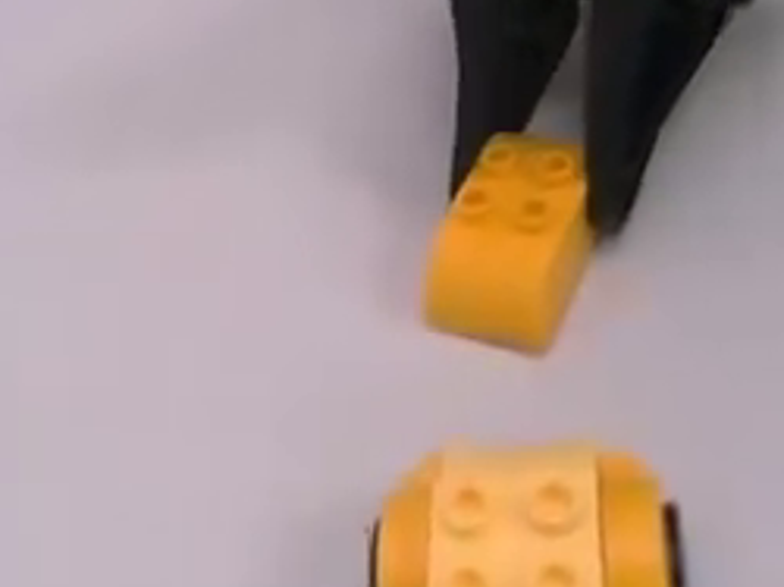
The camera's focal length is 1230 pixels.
<question>When the black wheel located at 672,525 is moved to the block located at 512,243, does it go right or left in the photo?</question>
<answer>left</answer>
<question>Within the camera frame, is the block located at 512,243 situated up or down from the black wheel?</question>
<answer>up</answer>
<question>Hey, quick question: would the block located at 512,243 be narrow enough for the gripper if the fingers open to 2.1 cm? Yes or no?</question>
<answer>no</answer>
